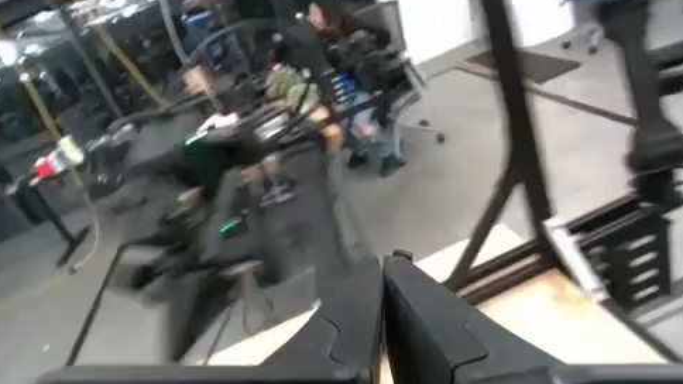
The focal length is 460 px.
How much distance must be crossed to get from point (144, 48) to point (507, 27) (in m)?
4.07

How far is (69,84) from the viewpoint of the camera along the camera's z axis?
157.96 inches

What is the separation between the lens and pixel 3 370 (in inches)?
115.15

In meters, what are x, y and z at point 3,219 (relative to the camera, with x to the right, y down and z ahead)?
(-3.342, 0.273, 4.439)

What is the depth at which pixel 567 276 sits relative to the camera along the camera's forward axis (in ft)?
2.67

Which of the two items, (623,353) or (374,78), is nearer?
(623,353)

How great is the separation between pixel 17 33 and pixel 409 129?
343.0cm

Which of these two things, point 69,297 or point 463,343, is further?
point 69,297

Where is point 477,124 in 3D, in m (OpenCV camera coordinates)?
(1.062, -0.522, 3.585)

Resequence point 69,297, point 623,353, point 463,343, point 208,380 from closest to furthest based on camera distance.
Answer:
point 208,380 → point 463,343 → point 623,353 → point 69,297

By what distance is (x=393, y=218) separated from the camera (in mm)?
2869

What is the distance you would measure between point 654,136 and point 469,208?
1902 millimetres

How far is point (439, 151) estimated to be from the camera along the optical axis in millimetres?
3437

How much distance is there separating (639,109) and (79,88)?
4.39 metres

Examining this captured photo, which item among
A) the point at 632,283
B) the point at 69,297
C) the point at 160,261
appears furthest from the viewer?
the point at 69,297

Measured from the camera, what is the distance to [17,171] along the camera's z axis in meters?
4.19

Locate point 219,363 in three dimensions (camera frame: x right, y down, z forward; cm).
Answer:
(-26.0, 36.5, 96.5)

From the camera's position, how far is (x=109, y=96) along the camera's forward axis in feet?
13.52

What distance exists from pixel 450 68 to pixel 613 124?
2.15 metres

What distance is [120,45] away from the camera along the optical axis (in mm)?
3984

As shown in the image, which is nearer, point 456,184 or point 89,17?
point 456,184

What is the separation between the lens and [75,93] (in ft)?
13.28

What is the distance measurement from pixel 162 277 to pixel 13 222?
16.769 feet
